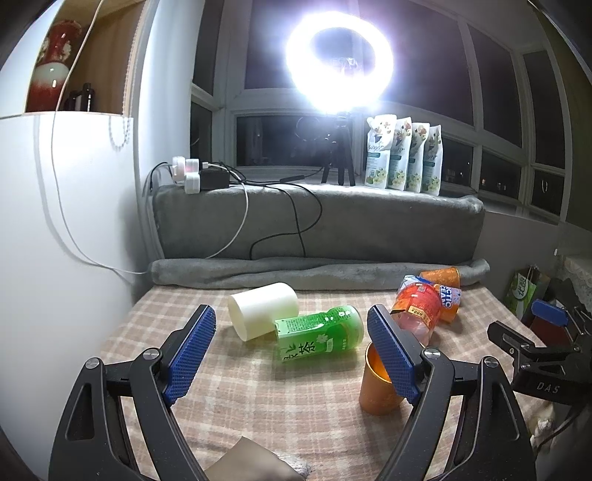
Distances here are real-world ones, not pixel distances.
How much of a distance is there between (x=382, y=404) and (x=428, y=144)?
0.686m

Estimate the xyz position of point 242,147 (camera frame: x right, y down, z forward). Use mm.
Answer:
(-258, -519, 1107)

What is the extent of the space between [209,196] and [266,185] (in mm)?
116

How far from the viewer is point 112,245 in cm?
35.4

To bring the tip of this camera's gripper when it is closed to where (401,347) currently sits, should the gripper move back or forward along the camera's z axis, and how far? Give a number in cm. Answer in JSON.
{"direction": "back", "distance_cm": 5.5}

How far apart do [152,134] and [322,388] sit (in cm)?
62.8

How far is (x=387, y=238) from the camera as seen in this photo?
1.495 ft

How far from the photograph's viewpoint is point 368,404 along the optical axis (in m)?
0.193

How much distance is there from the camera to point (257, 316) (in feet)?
0.966

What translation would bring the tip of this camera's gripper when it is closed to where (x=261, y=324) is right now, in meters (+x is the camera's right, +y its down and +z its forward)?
(-0.041, 0.072, 0.166)

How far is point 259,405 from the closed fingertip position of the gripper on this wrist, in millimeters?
172

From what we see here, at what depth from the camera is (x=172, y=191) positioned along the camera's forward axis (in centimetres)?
43.0

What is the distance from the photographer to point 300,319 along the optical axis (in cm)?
28.7

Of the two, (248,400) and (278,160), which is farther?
(278,160)

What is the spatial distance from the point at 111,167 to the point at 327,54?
1.816ft

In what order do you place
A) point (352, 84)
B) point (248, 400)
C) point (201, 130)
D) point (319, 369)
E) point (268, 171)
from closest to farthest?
1. point (248, 400)
2. point (319, 369)
3. point (352, 84)
4. point (201, 130)
5. point (268, 171)

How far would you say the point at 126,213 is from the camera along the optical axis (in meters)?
0.398

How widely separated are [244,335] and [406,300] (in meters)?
0.235

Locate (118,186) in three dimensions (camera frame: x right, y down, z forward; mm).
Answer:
(-359, -124, 360)

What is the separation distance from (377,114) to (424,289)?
3.461ft

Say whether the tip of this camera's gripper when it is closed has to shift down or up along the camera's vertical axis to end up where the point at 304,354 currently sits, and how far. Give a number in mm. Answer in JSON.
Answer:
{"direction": "down", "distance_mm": 101}

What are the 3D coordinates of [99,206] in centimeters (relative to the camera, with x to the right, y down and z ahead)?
(-35.9, -7.4, 30.8)

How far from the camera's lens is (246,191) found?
0.432m

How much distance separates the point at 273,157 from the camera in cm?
113.5

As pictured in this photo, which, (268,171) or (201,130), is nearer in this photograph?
(201,130)

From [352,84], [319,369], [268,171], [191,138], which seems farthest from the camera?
[268,171]
